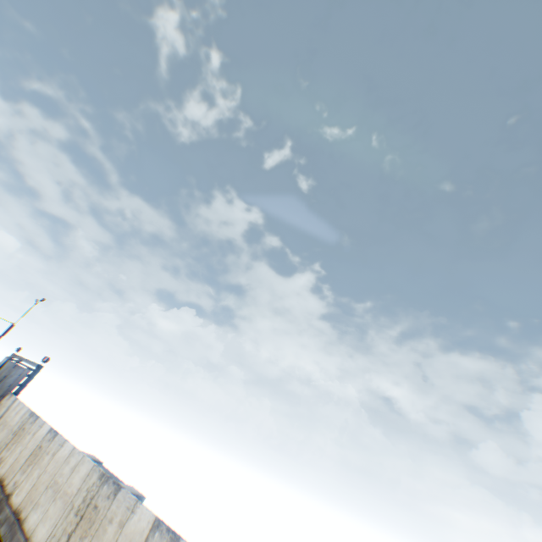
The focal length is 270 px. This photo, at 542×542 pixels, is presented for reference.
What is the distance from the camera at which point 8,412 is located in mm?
19531

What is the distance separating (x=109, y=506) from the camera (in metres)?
9.73

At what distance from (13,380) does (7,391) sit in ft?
4.66

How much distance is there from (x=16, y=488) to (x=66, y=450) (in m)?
3.04

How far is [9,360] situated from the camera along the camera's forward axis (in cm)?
2862

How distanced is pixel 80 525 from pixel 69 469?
3.18m

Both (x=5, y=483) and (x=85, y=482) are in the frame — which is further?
(x=5, y=483)

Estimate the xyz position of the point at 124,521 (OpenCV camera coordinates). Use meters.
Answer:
(-4.88, 8.35, 9.05)

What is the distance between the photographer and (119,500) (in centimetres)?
971

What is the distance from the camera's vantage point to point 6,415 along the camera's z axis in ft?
63.5

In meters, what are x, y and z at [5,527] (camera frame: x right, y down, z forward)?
(-11.43, 11.03, 11.67)

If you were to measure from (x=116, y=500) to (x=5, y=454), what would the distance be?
1188cm

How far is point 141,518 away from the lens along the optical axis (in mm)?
8805

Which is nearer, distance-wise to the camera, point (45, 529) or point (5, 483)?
point (45, 529)

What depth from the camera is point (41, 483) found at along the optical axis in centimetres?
1247

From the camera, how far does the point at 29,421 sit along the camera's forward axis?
56.0 feet

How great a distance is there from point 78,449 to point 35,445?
4.42m

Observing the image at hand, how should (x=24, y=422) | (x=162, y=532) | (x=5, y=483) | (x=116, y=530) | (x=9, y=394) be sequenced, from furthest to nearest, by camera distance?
(x=9, y=394) → (x=24, y=422) → (x=5, y=483) → (x=116, y=530) → (x=162, y=532)

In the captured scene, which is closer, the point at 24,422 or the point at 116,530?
the point at 116,530

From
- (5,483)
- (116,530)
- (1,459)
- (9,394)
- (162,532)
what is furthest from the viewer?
(9,394)

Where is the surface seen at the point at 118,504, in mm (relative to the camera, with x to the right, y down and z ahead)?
(-5390, 8273, 9609)

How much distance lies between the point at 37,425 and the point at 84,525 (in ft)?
31.7

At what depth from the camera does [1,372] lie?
27.2 metres
